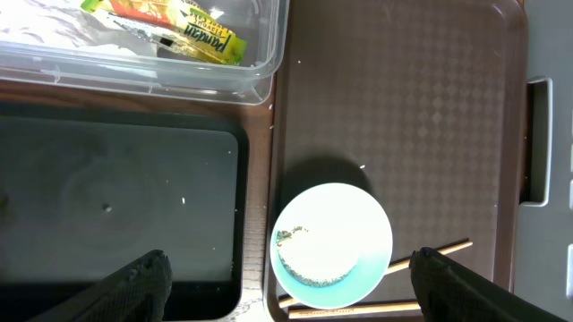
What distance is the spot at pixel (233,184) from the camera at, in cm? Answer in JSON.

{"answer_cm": 30.5}

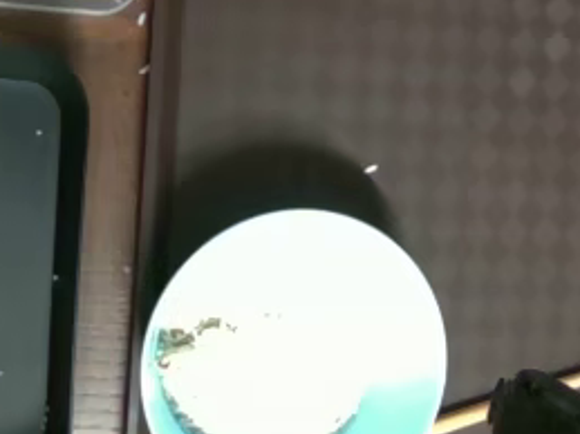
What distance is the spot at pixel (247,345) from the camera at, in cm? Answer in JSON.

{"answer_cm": 31.4}

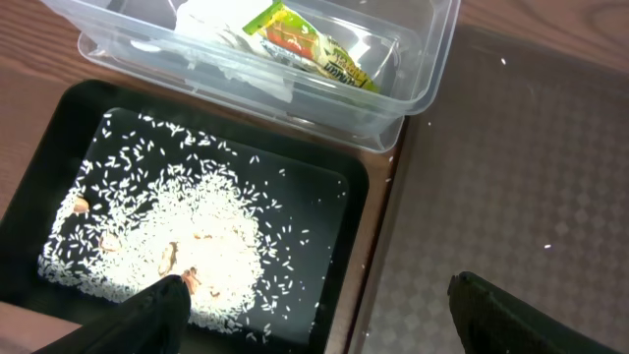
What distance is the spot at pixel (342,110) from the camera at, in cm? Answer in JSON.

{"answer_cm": 25.3}

